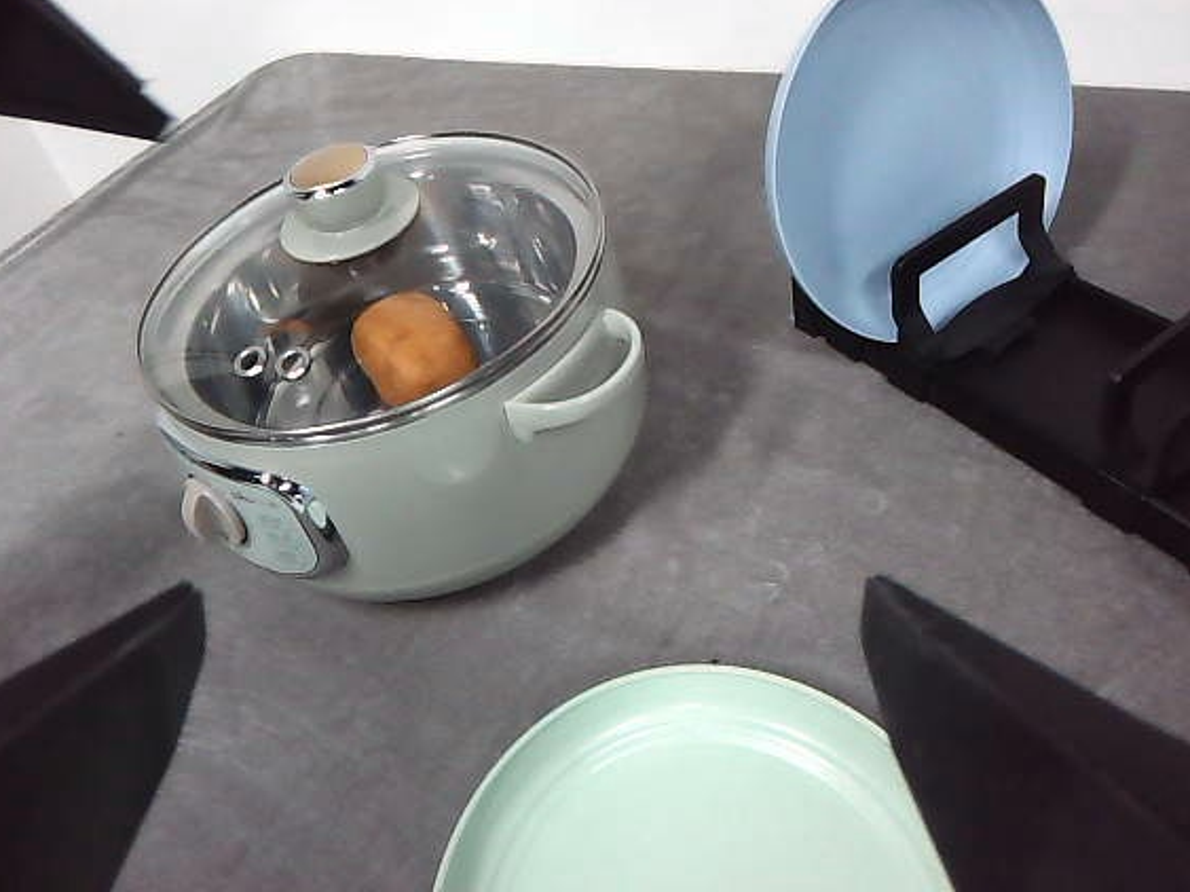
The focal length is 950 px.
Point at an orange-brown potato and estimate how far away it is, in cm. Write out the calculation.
Position in the image: (411, 347)
Edge pixels: (365, 369), (453, 320)
Size in the image = sqrt((453 - 365)**2 + (369 - 320)**2) = 101 px
Actual size ~ 5.4 cm
Distance from the camera = focal length * actual size / size in the image = 950 * 5.4 / 101 = 50.8 cm
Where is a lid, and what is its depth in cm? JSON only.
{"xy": [485, 225], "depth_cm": 54.7}
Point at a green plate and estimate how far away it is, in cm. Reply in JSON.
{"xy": [677, 776], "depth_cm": 38.9}
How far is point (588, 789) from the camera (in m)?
0.392
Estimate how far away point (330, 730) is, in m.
0.451
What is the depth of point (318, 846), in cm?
41.2
